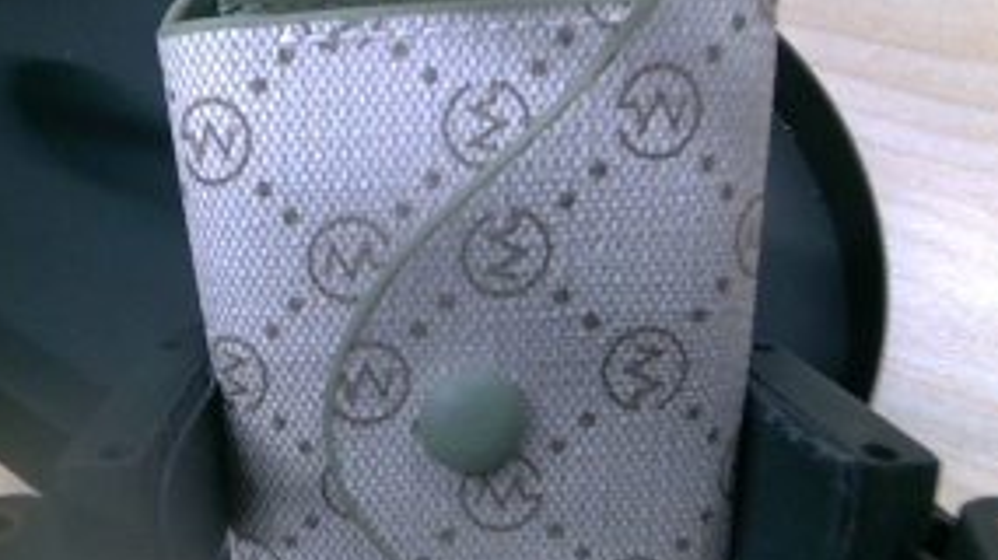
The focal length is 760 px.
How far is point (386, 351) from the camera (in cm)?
7.4
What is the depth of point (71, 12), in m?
0.23
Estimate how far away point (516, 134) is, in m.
0.07
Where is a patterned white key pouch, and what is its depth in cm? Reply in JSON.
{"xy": [470, 145], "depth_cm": 6.9}
